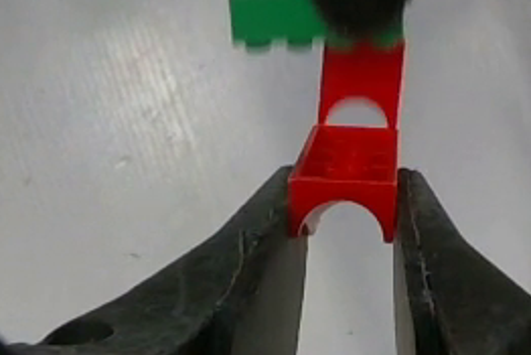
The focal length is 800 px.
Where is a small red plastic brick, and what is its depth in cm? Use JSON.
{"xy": [345, 163], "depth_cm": 13.7}
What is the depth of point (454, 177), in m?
0.34
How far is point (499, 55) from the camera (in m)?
0.35
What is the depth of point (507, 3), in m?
0.35
